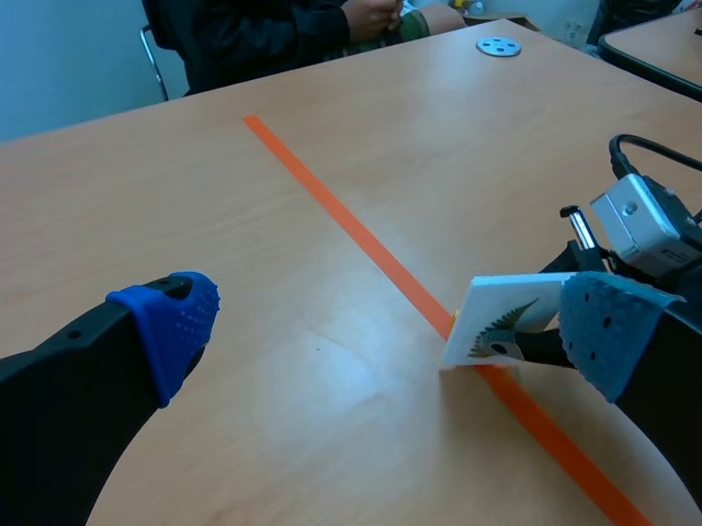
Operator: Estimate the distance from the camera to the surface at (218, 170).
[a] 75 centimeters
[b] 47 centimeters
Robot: [b]
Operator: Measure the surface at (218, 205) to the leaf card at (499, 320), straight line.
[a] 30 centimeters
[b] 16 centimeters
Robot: [a]
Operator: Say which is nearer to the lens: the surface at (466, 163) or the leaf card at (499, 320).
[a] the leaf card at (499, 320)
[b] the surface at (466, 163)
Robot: [a]
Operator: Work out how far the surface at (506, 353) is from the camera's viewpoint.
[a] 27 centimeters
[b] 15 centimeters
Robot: [a]
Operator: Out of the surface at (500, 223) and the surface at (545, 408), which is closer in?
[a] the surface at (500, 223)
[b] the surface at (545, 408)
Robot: [b]
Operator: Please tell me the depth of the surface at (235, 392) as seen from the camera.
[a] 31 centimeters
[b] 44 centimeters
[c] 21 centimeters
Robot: [a]
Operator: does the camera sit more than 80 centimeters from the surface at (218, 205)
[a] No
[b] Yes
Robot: [a]
